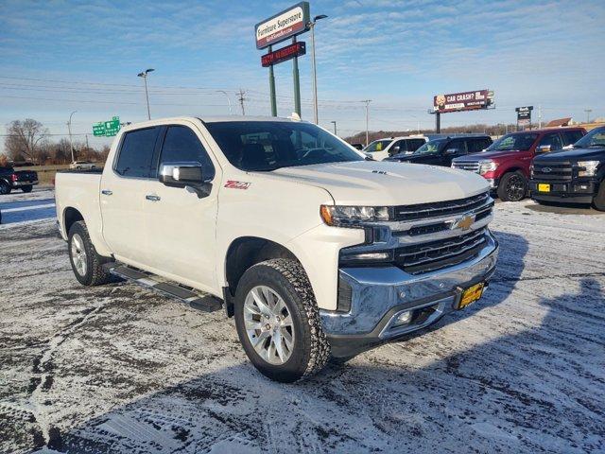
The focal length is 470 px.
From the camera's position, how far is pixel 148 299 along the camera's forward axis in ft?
18.0

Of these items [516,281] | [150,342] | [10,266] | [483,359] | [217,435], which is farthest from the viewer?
[10,266]

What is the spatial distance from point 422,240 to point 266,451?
1.60m

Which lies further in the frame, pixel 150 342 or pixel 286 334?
pixel 150 342

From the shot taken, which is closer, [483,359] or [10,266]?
[483,359]

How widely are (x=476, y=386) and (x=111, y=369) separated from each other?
275 cm

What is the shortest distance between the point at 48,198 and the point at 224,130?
19.2 metres

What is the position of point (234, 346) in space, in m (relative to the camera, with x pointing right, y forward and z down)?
(-0.58, 4.01, 1.03)

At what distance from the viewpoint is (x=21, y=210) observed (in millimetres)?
16062

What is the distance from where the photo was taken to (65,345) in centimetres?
421

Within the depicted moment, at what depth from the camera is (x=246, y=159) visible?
3.95m

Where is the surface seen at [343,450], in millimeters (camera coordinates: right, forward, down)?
(227, 2582, 1235)

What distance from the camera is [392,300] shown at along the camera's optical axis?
2852 millimetres

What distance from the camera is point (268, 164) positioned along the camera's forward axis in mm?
4004

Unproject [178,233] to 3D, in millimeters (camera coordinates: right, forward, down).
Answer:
(-1101, 4141, 54)

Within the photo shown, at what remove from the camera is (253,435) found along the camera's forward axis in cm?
275

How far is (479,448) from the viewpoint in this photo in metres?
2.54

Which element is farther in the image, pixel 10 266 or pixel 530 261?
pixel 10 266

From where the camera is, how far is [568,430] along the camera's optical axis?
265cm

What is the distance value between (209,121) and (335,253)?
208 centimetres

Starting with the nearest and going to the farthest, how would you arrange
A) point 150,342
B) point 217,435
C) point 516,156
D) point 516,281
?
point 217,435
point 150,342
point 516,281
point 516,156

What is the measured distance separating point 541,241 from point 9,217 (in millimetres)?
14541

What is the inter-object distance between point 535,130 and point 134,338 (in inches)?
489
